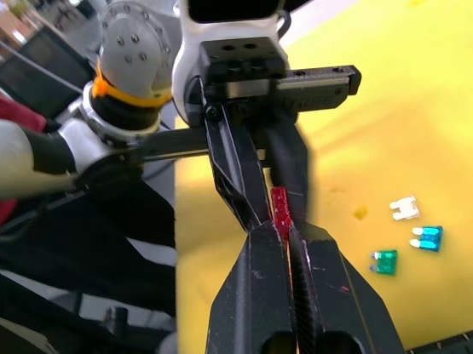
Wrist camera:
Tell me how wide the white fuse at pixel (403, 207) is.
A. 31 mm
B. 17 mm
B. 17 mm

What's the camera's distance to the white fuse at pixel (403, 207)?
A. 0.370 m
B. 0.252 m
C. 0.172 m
B. 0.252 m

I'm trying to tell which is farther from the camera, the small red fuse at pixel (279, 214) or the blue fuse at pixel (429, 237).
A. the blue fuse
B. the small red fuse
A. the blue fuse

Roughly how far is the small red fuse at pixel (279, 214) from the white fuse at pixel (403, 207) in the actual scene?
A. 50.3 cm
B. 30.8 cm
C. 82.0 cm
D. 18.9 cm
D. 18.9 cm

